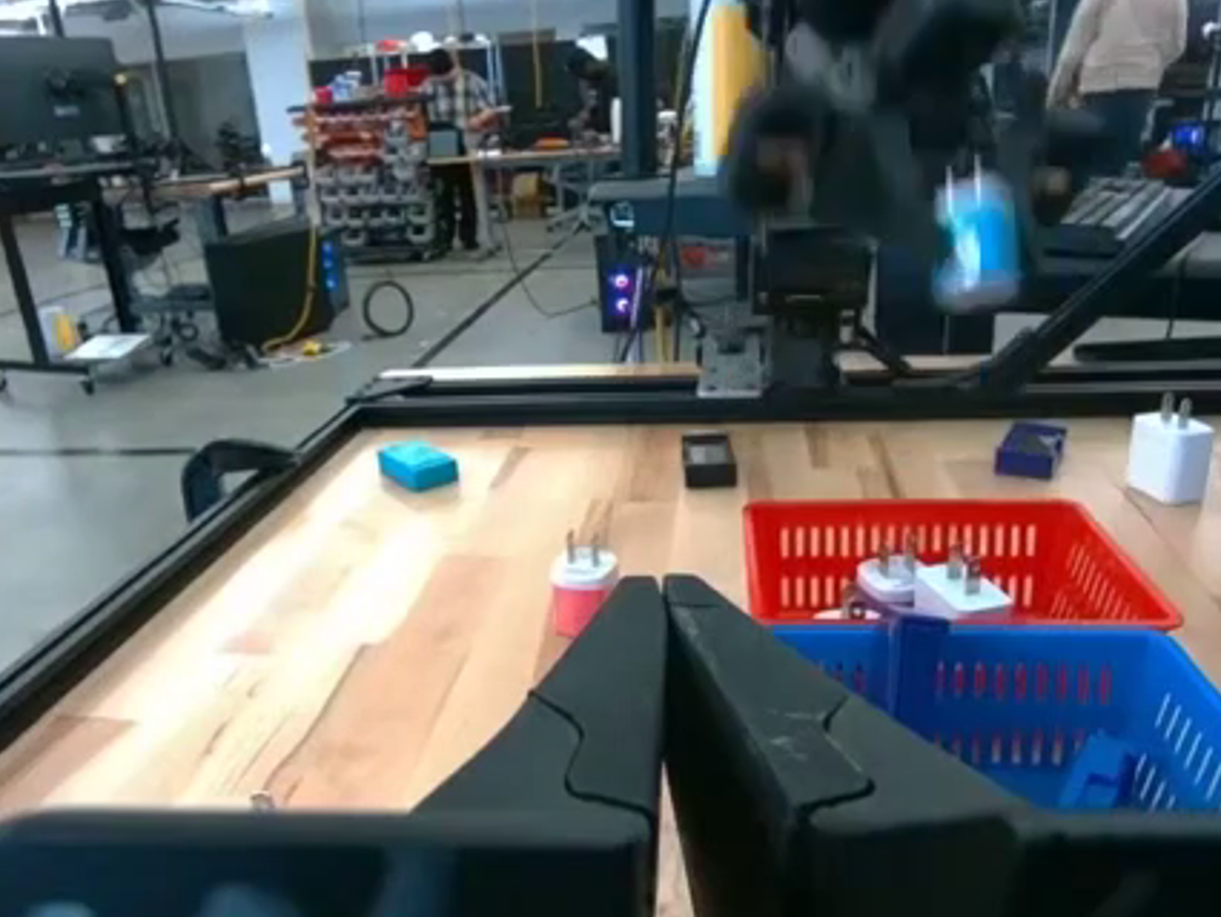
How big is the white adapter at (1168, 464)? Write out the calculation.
True size ≈ 5.2 cm
Opposite edges: (1163, 503), (1176, 415)
Apparent size = √((1176 - 1163)² + (503 - 415)²) = 89 px
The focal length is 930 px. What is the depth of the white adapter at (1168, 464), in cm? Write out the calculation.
Depth = focal length × true size / apparent size = 930 × 5.2 / 89 = 54.3 cm
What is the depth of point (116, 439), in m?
3.257
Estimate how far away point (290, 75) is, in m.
4.642
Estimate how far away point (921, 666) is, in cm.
33.0
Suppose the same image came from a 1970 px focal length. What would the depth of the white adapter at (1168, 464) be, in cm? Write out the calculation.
Depth = focal length × true size / apparent size = 1970 × 5.2 / 89 = 115.1 cm
